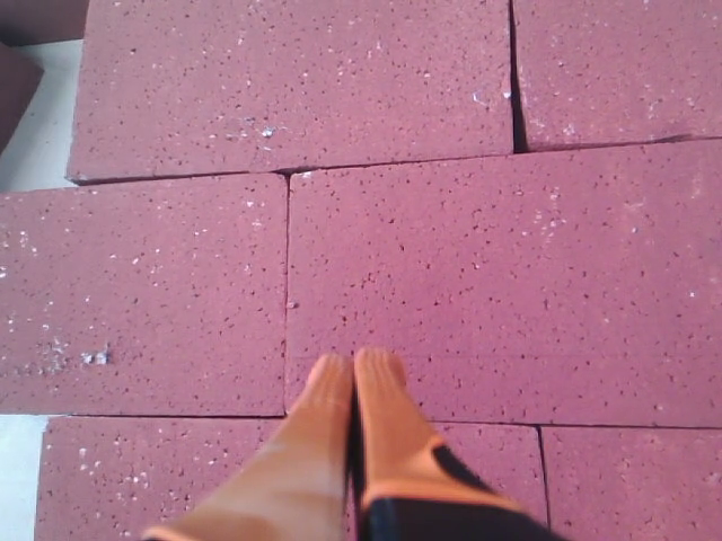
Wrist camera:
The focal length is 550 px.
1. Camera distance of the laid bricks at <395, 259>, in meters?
0.261 meters
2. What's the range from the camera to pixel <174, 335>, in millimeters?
278 millimeters
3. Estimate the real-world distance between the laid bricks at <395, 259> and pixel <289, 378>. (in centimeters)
7.5 centimeters
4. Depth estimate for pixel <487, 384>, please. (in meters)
0.242 meters
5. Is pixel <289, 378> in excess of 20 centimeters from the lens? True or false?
true
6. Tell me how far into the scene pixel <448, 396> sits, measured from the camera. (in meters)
0.244 meters
